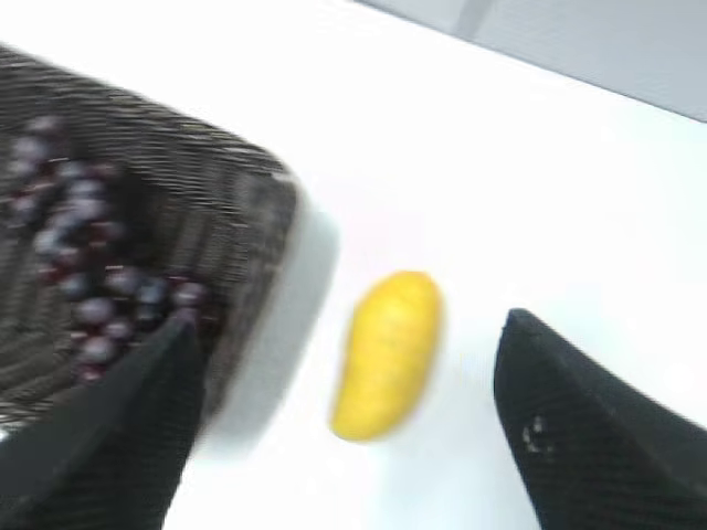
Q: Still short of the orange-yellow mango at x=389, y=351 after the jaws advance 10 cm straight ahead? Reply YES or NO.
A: YES
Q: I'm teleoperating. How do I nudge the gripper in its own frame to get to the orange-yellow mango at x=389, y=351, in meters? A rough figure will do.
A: 0.03 to the right; 0.13 down; 0.18 forward
